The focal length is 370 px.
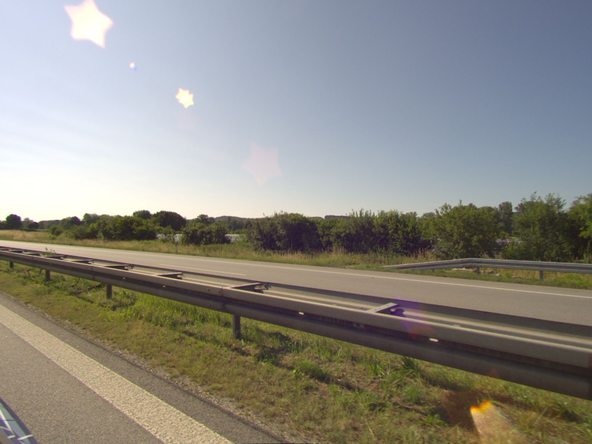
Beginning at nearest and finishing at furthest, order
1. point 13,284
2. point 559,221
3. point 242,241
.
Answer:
point 13,284, point 559,221, point 242,241

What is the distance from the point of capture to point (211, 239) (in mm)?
42339

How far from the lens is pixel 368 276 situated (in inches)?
546

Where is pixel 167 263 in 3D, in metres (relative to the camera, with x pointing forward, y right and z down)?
(18.05, -6.34, 2.00)

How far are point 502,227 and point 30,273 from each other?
24.7 metres

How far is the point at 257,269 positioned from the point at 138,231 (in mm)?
40547

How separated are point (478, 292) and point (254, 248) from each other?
27676 mm

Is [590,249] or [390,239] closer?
[590,249]

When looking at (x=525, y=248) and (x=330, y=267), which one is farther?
(x=525, y=248)

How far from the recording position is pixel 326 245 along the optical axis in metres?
31.0

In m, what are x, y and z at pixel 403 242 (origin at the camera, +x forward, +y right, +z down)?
(26.06, 7.53, 1.38)

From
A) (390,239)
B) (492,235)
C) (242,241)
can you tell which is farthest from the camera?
(242,241)

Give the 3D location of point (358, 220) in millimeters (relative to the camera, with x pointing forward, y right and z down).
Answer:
(29358, 4944, -121)

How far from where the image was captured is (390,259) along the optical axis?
1006 inches

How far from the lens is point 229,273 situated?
44.8ft

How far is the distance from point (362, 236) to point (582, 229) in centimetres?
1344

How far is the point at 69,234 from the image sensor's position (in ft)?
243

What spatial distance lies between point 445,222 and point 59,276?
2250 cm

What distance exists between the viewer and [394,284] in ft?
37.5

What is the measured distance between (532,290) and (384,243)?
55.6ft

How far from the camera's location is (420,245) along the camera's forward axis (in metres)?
26.5

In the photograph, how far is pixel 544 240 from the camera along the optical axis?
844 inches

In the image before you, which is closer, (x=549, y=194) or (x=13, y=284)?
(x=13, y=284)
